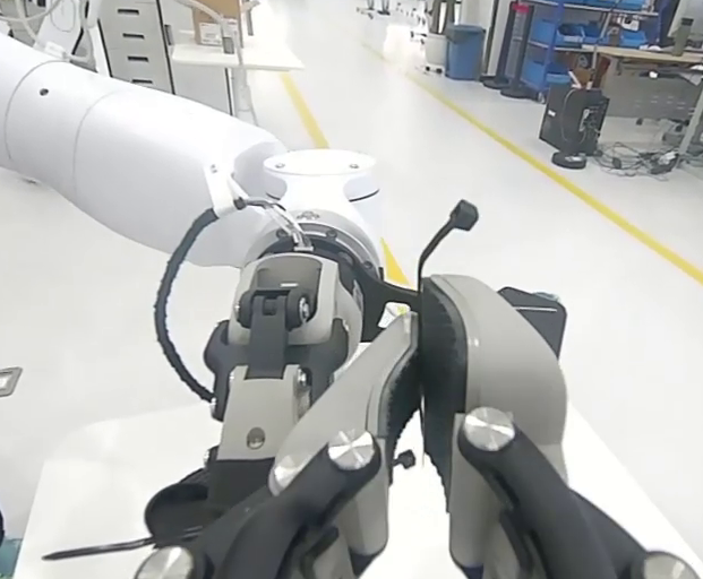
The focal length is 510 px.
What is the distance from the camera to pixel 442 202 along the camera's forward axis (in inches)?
111.36

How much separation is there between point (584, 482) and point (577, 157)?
3406 millimetres

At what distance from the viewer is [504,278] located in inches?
85.67

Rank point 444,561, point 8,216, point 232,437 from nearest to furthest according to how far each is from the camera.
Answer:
point 232,437, point 444,561, point 8,216

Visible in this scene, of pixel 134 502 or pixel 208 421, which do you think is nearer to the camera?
pixel 134 502

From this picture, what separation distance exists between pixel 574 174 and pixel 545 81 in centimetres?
180.1

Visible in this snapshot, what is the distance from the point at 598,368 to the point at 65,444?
1.649 metres

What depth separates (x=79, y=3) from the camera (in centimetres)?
244.0

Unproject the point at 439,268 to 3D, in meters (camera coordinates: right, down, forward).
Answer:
(0.415, -0.085, 2.237)

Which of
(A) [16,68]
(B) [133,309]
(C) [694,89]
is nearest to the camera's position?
(A) [16,68]

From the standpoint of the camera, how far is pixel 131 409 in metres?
1.557

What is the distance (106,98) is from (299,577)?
32.4cm

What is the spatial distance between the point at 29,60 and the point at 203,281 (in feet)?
5.897

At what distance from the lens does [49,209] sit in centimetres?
258.1

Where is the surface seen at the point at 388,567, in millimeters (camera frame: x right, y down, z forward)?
(37, 257, 450)

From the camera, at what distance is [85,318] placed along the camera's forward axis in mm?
1915

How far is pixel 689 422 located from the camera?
147.9 cm

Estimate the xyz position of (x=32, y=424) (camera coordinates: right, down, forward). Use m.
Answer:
(-0.864, 0.382, 1.514)

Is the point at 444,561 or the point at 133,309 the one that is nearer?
the point at 444,561

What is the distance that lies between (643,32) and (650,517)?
4869mm

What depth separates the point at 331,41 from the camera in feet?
19.400

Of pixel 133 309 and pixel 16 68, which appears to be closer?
pixel 16 68

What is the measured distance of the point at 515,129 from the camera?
4032 mm
